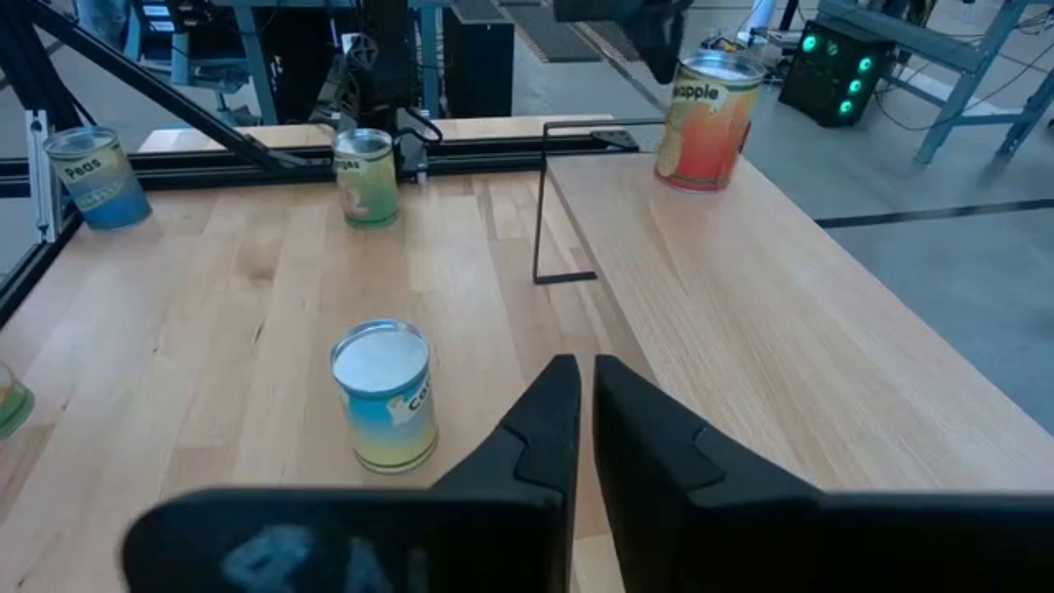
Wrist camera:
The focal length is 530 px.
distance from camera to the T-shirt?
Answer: I don't see any T-shirt in this image.
Where in the image do you see a red-and-yellow can, and how far from the camera (in centimeters)?
Answer: x=708, y=121, 43.6 cm
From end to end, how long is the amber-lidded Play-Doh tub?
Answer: I can't find the amber-lidded Play-Doh tub in this picture.
